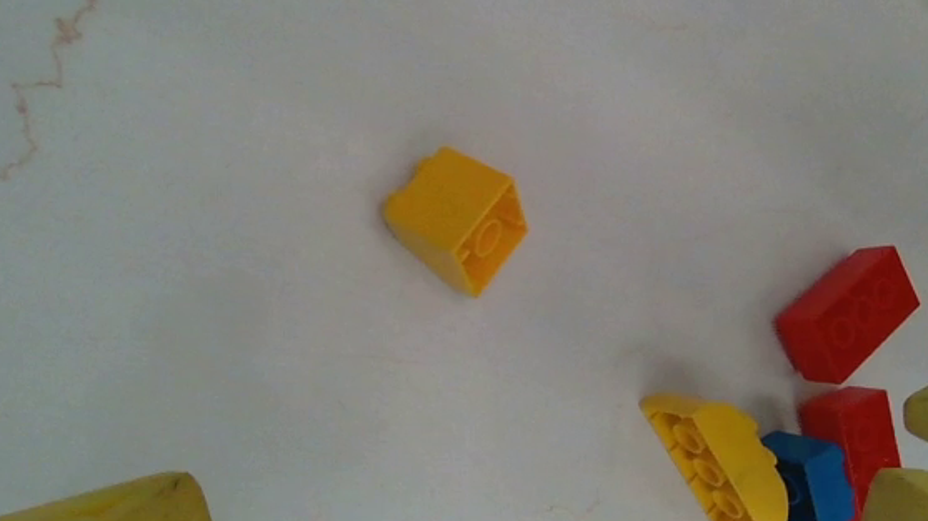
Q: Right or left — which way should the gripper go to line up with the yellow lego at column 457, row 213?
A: left
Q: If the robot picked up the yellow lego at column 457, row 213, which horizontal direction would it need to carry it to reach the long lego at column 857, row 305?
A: right
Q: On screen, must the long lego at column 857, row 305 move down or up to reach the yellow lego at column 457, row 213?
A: up
